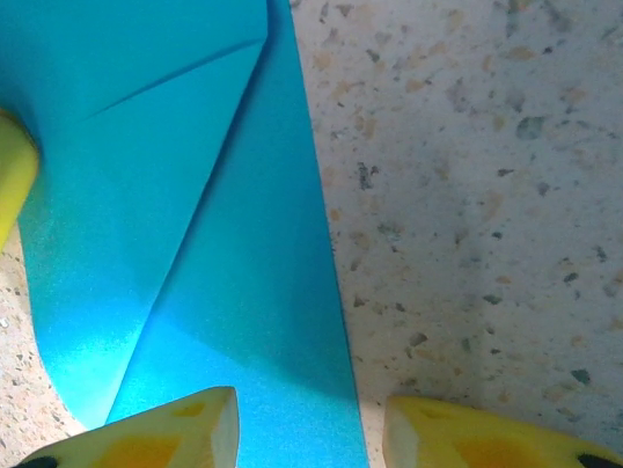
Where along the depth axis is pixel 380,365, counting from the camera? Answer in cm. Roughly 8.8 centimeters from the viewpoint.
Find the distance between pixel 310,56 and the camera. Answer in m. Pixel 310,56 sits about 0.075 meters away.
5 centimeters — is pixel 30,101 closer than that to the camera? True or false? False.
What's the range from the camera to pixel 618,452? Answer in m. 0.072 meters from the camera.
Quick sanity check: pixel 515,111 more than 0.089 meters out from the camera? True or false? False.
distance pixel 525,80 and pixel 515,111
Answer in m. My estimate is 0.004 meters.
